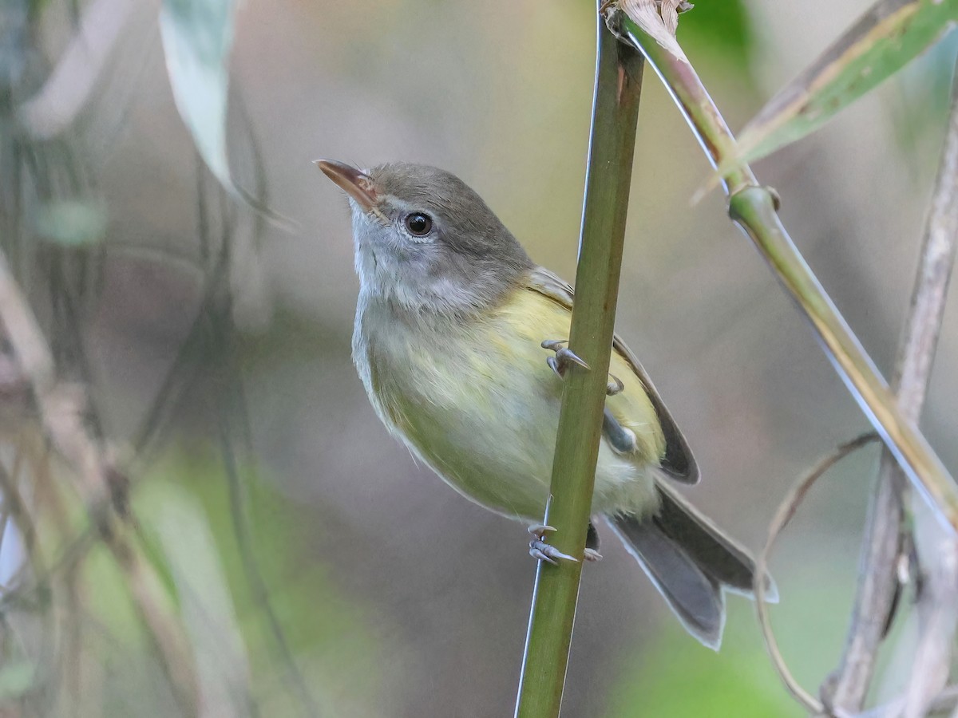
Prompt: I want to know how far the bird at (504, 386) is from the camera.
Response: 22.1 centimetres.

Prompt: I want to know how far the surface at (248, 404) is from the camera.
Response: 25.6 centimetres.

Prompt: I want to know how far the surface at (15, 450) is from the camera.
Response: 24.9 centimetres.

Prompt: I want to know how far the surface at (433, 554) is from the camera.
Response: 25.9 centimetres.

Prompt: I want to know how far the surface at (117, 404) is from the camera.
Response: 25.2 centimetres.

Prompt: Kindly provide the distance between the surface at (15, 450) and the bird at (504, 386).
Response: 9.6 centimetres.

